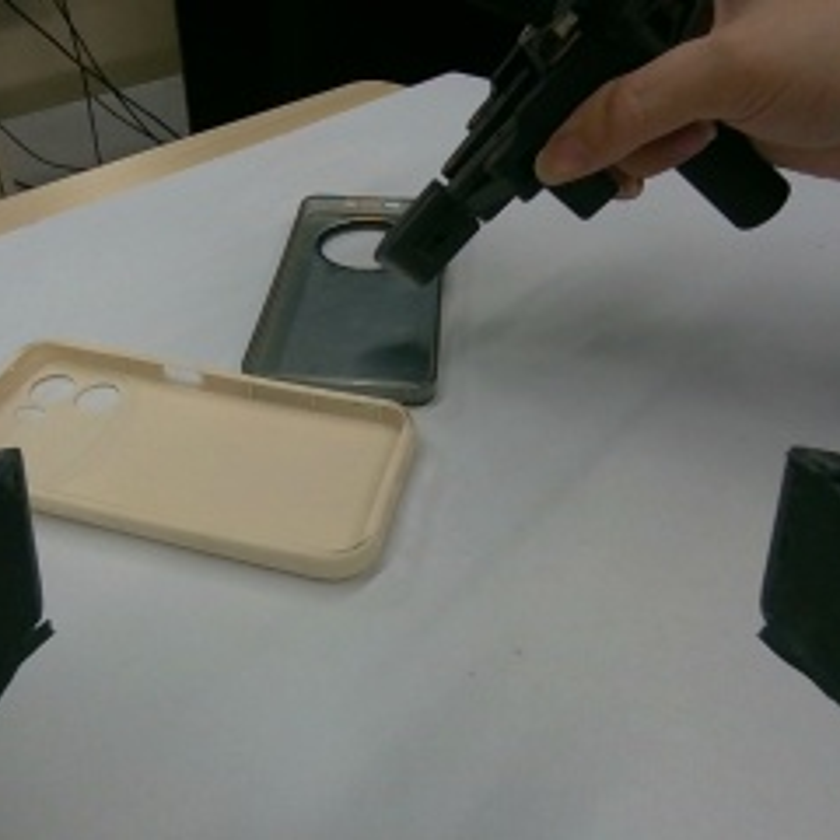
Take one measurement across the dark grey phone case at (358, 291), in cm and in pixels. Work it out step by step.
Actual size ≈ 8.2 cm
Edges: (277, 276), (438, 307)
Size in pixels = sqrt((438 - 277)^2 + (307 - 276)^2) = 164 px
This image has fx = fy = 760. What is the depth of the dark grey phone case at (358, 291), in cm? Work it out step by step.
Distance from the camera = focal length * actual size / size in pixels = 760 * 8.2 / 164 = 38.0 cm
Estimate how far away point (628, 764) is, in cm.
19.3
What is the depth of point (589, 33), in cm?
23.9
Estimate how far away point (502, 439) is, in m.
0.293
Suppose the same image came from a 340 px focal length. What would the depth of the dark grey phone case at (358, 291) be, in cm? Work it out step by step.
Distance from the camera = focal length * actual size / size in pixels = 340 * 8.2 / 164 = 17.0 cm
